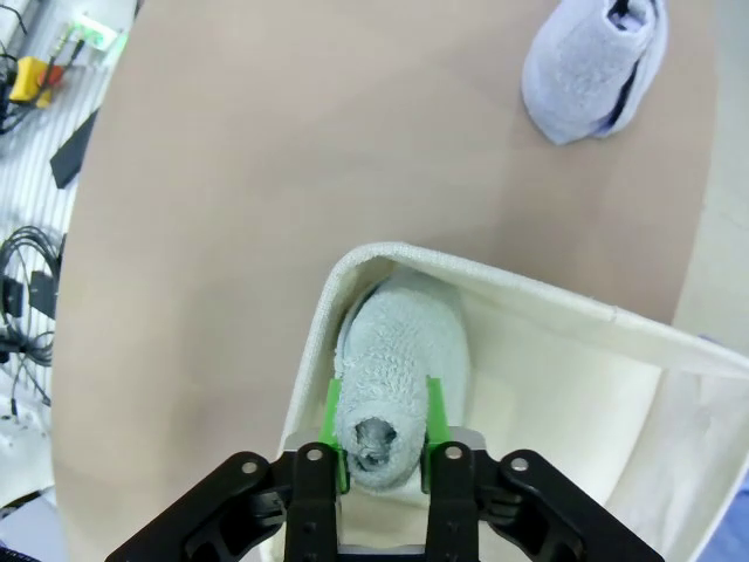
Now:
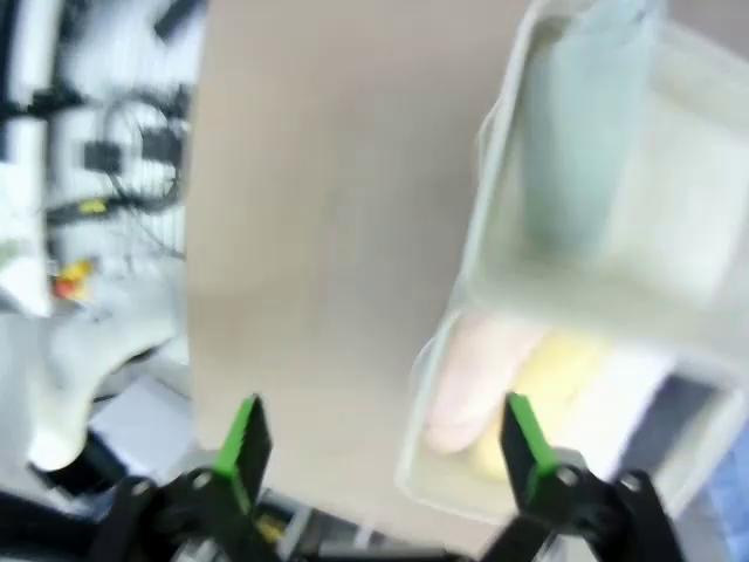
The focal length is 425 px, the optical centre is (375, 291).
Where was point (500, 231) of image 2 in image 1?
hidden
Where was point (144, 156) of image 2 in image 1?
[31, 300]
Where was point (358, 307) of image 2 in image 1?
hidden
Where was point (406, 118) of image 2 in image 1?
[245, 342]
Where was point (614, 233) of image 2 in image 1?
hidden
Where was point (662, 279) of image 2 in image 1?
hidden
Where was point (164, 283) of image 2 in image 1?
[46, 432]
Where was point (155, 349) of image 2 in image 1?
[40, 492]
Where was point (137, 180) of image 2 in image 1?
[25, 323]
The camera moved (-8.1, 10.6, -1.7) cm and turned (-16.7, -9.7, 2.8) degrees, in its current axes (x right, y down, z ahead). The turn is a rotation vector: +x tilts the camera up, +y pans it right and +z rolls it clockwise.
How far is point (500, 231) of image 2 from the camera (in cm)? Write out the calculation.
Same point in image 1: hidden, so can't triangulate
Depth ≈ 38.6 cm
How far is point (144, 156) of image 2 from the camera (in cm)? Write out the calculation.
Same point in image 1: (31, 300)
Lens distortion: too large to triangulate
Depth ≈ 63.8 cm
